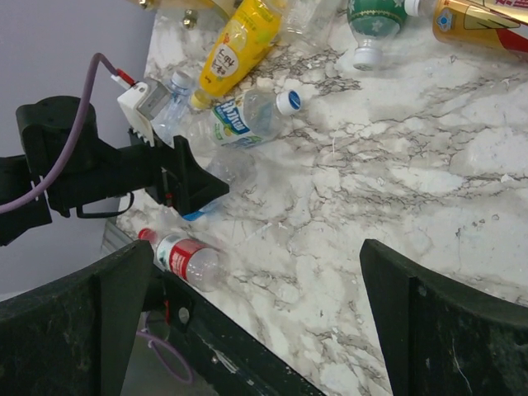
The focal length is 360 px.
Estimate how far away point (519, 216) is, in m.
0.321
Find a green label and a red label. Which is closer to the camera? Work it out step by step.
Green label: at (383, 16), depth ≈ 36.3 cm
Red label: at (184, 249), depth ≈ 56.5 cm
Comparison: 36.3 < 56.5
Closer: green label
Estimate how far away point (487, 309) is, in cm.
7.4
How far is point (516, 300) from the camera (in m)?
0.319
